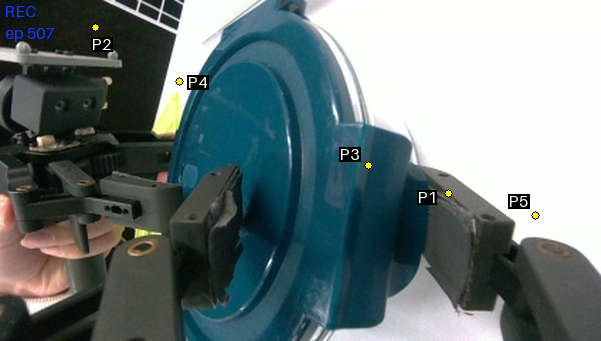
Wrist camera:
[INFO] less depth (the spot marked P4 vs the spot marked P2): The spot marked P4
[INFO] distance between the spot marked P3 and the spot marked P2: 1314 mm
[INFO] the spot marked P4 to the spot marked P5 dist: 496 mm
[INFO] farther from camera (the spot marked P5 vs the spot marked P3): The spot marked P5
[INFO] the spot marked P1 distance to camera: 77 mm
